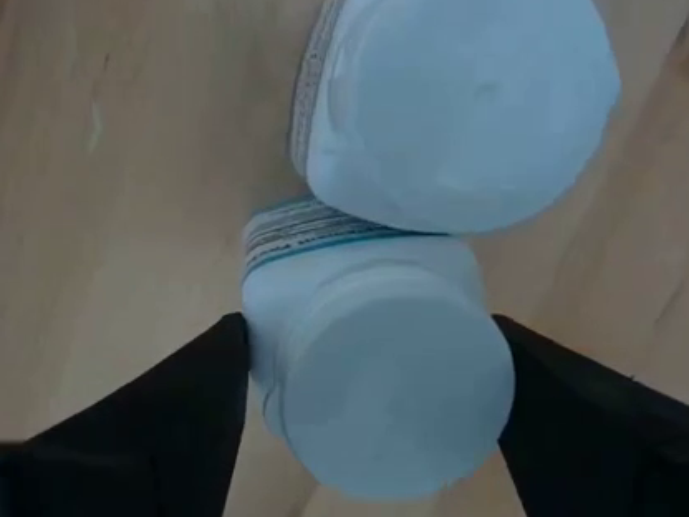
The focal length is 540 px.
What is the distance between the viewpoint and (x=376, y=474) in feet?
0.290

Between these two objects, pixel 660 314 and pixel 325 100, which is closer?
pixel 325 100

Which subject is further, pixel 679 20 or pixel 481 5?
pixel 679 20

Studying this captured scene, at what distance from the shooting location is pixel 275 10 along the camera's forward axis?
14.1 centimetres

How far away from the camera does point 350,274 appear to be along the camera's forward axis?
8.8 cm

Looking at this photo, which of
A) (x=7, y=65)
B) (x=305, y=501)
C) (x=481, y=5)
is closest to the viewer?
(x=481, y=5)

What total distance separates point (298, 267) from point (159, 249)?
72 millimetres

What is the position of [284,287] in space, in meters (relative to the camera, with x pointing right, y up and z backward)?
(-0.011, -0.005, -0.097)

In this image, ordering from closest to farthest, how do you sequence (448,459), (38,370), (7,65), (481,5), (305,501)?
(481,5), (448,459), (7,65), (38,370), (305,501)

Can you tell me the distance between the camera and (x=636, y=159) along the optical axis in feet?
0.583

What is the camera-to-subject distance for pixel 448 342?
8.5 centimetres

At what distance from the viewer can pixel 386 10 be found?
0.219ft

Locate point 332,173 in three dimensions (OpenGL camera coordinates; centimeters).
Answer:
(-0.2, 1.2, -7.7)

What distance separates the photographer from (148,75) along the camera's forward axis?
0.140m

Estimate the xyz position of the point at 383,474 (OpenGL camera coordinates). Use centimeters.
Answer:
(0.6, -3.5, -8.9)

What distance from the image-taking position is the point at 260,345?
0.316ft

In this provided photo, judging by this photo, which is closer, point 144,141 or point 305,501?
point 144,141

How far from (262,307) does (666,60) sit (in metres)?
0.152

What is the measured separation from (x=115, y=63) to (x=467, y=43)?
106 millimetres

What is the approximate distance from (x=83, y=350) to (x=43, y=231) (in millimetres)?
38

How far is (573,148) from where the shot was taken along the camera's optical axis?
0.074 metres

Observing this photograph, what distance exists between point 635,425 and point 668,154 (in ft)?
0.476

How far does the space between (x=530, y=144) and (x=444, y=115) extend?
0.013m
